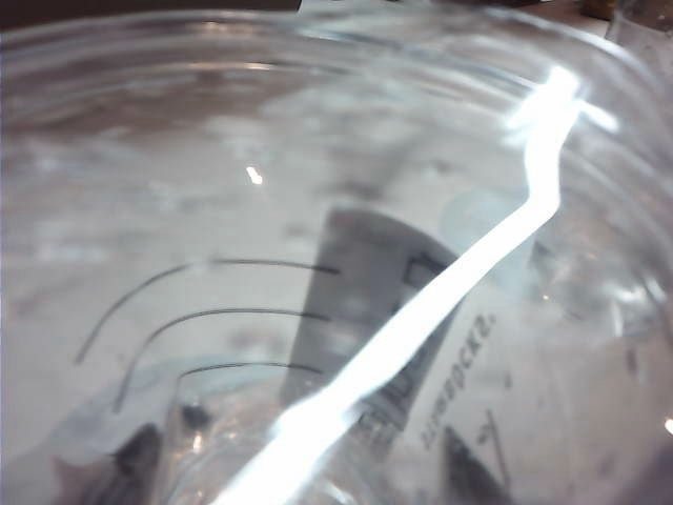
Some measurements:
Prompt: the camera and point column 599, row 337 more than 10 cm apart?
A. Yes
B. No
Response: A.

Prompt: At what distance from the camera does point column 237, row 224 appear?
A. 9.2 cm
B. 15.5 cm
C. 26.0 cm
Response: C.

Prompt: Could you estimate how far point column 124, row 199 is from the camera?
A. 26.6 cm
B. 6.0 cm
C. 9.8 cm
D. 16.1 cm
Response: A.

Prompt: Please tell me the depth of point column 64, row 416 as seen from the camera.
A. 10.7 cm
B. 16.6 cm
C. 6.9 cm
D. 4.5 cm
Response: B.

